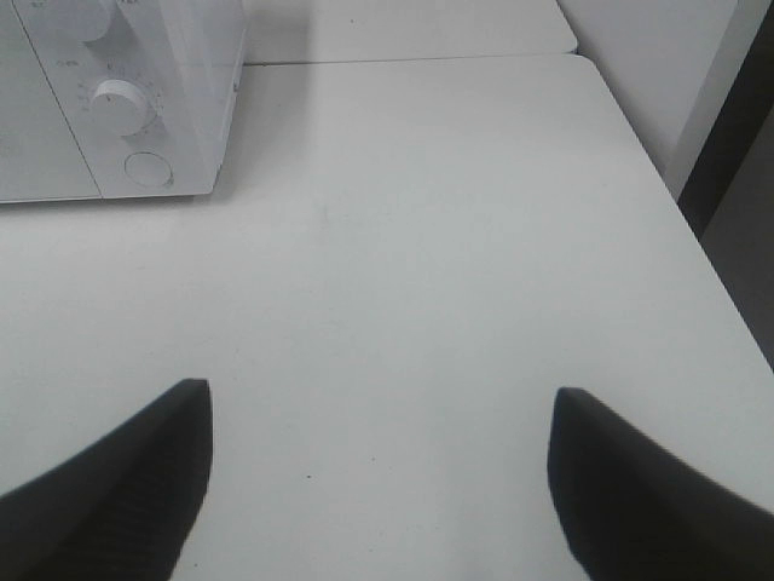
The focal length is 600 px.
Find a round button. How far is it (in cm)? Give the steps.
Position in the image: (149, 170)
Endpoints: (125, 170), (171, 170)
Size in pixels = 171 - 125 = 46 px
Physical size ≈ 3.6 cm
Distance from the camera = focal length * physical size / size in pixels = 600 * 3.6 / 46 = 47.0 cm
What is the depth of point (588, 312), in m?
0.443
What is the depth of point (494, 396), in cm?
39.5
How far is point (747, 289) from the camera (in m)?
1.146
